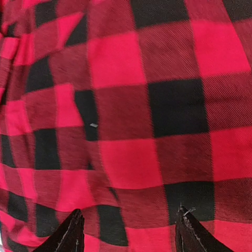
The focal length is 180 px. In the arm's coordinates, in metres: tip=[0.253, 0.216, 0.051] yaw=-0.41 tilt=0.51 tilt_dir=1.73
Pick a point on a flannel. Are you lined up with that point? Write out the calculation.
Flannel: pixel (131, 116)
Where the gripper would land: (142, 194)
Offset right in the image ≈ -0.005 m
Offset up in the image ≈ 0.058 m
Image right, in the arm's axes = (cos(yaw), sin(yaw)) = (cos(-0.41), sin(-0.41)) = (0.917, -0.399)
Image up, in the arm's axes = (-sin(yaw), cos(yaw)) = (0.399, 0.917)
Move = offset right · image right + offset up · image up = -0.005 · (0.917, -0.399) + 0.058 · (0.399, 0.917) = (0.019, 0.055) m
Goal = tip + move = (0.253, 0.216) + (0.019, 0.055) = (0.272, 0.271) m
Distance to move = √(0.019² + 0.055²) = 0.058 m
Lined up (within 0.02 m)? 0.058 ≥ 0.02, so no
